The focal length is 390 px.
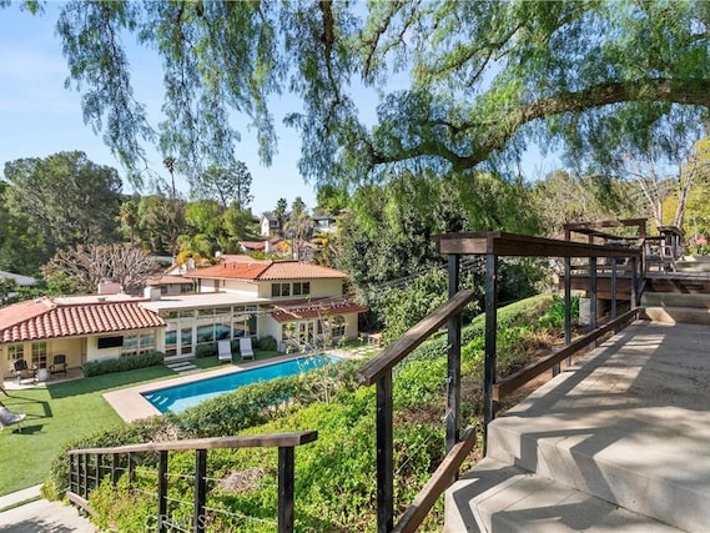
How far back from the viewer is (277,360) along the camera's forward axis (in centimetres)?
1482

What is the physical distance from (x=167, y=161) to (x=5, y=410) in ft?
30.6

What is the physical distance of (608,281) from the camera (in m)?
6.30

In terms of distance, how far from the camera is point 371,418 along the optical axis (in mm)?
4206

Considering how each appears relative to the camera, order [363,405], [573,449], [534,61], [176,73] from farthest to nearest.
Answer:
[363,405]
[534,61]
[176,73]
[573,449]

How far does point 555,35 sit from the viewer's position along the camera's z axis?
4.08 m

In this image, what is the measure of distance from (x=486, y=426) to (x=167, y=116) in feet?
11.1

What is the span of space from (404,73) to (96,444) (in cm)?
780

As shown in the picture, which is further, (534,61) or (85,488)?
(85,488)

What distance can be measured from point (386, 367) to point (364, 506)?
171 centimetres

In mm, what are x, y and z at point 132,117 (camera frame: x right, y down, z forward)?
(-1737, -1162, 3044)

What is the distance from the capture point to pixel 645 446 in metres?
1.74

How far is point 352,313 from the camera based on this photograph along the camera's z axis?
60.6ft

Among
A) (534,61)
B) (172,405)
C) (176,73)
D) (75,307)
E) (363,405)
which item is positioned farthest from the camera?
(75,307)

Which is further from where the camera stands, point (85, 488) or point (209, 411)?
point (209, 411)

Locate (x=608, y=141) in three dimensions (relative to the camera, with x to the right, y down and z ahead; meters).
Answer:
(3.09, -1.52, 4.69)

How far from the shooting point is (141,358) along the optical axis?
44.9ft

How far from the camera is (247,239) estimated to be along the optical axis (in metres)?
41.7

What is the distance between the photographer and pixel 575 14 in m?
3.86

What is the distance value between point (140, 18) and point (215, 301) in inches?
564

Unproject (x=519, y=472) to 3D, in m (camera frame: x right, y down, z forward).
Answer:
(0.79, 0.98, 1.84)

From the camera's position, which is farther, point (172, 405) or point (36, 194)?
point (36, 194)

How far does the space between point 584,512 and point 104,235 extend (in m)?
36.7
